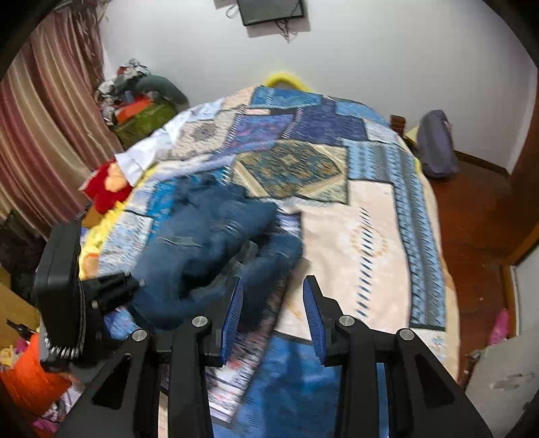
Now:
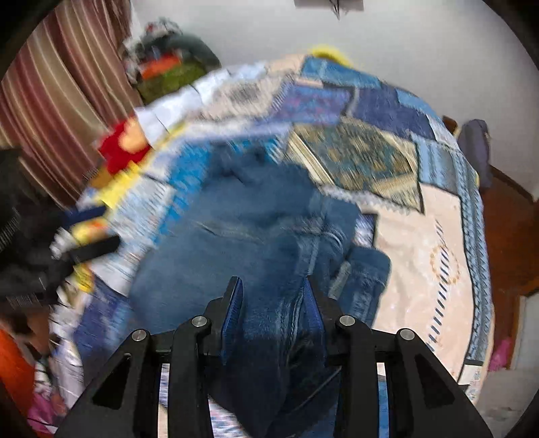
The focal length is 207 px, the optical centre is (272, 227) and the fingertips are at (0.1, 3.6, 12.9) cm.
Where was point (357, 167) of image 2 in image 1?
[285, 178]
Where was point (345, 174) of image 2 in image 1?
[276, 186]
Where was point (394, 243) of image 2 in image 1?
[317, 232]
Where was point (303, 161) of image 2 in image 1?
[244, 182]
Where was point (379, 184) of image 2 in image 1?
[305, 188]
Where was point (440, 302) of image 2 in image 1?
[364, 272]
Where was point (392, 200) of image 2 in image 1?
[317, 199]
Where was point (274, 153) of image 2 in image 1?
[223, 179]
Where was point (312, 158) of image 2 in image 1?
[251, 178]
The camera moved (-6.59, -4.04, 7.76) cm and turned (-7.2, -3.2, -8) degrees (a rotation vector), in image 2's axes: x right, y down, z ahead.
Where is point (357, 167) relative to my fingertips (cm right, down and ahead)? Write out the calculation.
Match in image 1: (285, 178)
Lens distortion: too large to triangulate
Estimated depth: about 28.1 cm
Right of the camera: about 12.7 cm
Down from the camera: about -8.9 cm
From the fingertips = (right, down, depth) - fingertips = (12.7, -8.9, 28.1) - (0.1, 3.6, 12.9) = (12.6, -12.5, 15.2) cm
Between the fingers? no
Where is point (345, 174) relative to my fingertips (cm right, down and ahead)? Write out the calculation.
Match in image 1: (276, 186)
Lens distortion: too large to triangulate
Estimated depth: about 28.6 cm
Right of the camera: about 10.8 cm
Down from the camera: about -7.9 cm
From the fingertips = (right, down, depth) - fingertips = (10.8, -7.9, 28.6) - (0.1, 3.6, 12.9) = (10.7, -11.5, 15.7) cm
Between the fingers? no
